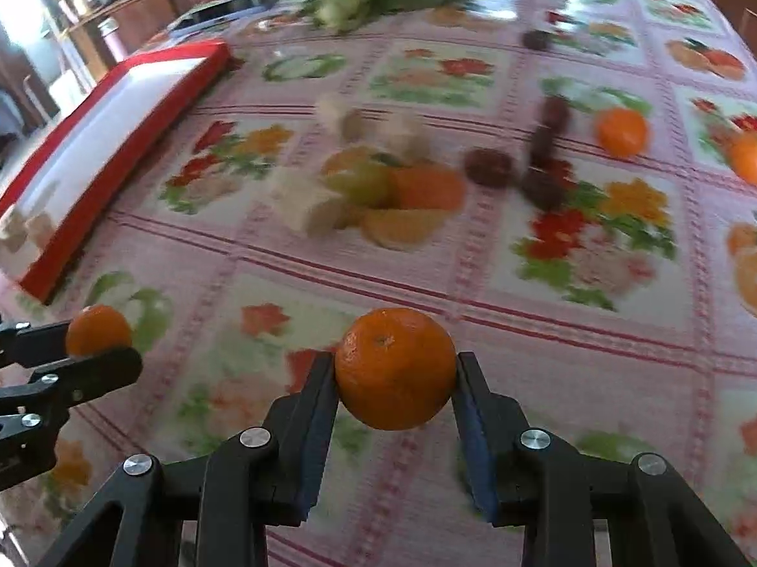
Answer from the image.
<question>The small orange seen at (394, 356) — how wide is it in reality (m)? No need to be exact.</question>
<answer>0.03 m.</answer>
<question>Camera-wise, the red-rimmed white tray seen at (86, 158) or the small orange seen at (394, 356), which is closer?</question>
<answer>The small orange.</answer>
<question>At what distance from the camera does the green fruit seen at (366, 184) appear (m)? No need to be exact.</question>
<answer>0.20 m.</answer>
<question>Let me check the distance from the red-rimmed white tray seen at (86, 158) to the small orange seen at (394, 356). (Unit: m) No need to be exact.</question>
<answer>0.40 m.</answer>
